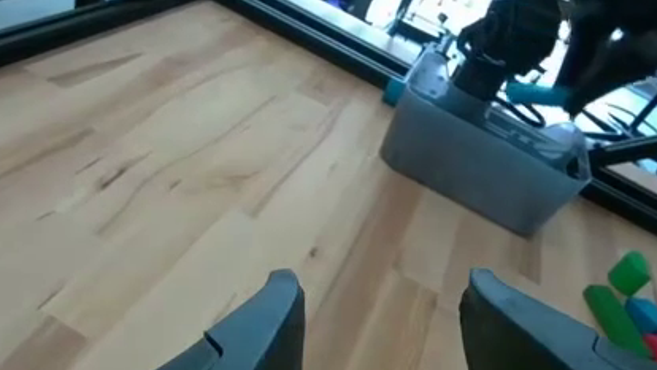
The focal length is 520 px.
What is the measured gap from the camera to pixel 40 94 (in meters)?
0.418

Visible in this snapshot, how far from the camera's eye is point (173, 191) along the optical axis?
387 mm

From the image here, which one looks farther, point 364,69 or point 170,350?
point 364,69

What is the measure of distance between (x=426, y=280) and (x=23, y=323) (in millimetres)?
279

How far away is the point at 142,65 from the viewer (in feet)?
1.647

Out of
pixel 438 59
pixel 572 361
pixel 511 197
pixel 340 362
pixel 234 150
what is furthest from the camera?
pixel 438 59

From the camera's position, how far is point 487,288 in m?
0.093

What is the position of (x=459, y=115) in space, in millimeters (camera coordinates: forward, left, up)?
(515, -130, 69)

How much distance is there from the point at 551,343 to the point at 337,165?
0.422 meters

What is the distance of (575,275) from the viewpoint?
1.607 feet

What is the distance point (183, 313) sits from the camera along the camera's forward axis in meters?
0.308

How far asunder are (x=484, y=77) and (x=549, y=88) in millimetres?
63

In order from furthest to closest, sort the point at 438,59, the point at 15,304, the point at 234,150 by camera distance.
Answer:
the point at 438,59, the point at 234,150, the point at 15,304

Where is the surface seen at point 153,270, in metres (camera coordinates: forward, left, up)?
(0.326, 0.112, -0.055)

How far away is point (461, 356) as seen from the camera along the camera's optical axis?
36.0 centimetres

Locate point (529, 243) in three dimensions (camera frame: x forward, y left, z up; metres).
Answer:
(0.504, -0.198, -0.058)

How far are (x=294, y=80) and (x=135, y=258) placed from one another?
0.322 m

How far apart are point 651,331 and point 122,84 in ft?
1.698

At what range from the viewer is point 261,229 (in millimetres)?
388

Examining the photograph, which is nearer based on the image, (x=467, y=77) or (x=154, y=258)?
(x=154, y=258)

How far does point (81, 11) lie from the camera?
0.508 metres

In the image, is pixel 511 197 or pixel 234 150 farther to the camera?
pixel 511 197

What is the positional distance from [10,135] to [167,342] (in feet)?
0.662
